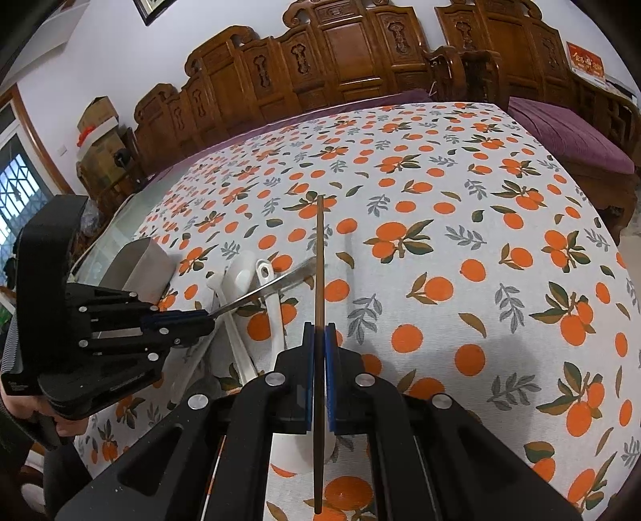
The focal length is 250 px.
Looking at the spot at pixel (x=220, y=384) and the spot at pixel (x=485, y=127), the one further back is the spot at pixel (x=485, y=127).
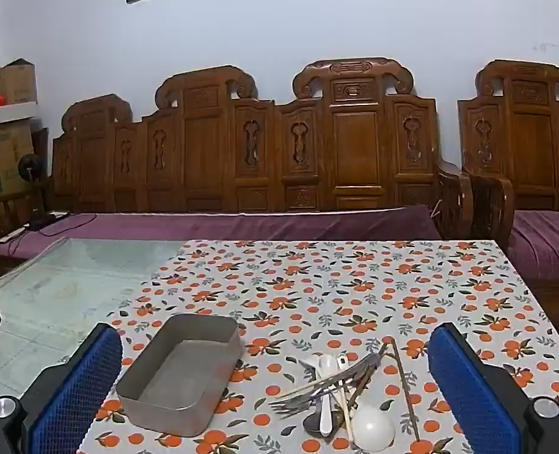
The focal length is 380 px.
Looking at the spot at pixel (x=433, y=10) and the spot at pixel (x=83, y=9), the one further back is the spot at pixel (x=83, y=9).
